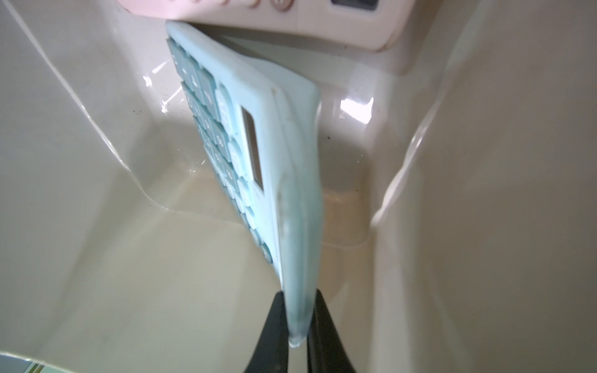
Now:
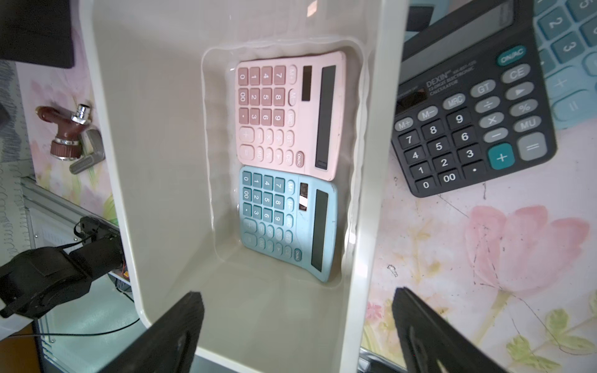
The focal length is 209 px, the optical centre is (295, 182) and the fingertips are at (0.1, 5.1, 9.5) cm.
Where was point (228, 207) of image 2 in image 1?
[146, 119]
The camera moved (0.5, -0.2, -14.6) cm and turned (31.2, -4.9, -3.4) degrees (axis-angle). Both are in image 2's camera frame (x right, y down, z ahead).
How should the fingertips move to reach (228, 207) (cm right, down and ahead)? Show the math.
Same point in image 1: (146, 119)
Lens distortion: small
Without the rotation = (146, 119) rotated by (-31.2, 4.9, 3.4) degrees = (175, 228)
Disparity in x = 175 - 228 = -53 px
Pixels from centre = 175 - 295 = -120 px
Depth = (focal length · move right - pixels from centre · move ahead) / disparity = (209 · 0.5 - (-120) · (-14.6)) / (-53) = (104.5 - 1752) / (-53) = -1647.5 / (-53) = 31.1 cm
Right of the camera ≈ -10.0 cm
Down from the camera ≈ 3.4 cm
Offset = (right, down, depth) - fingertips = (-10.0, 3.4, 31.1) - (0.1, 5.1, 9.5) = (-10.1, -1.7, 21.6) cm
Between the fingers? no
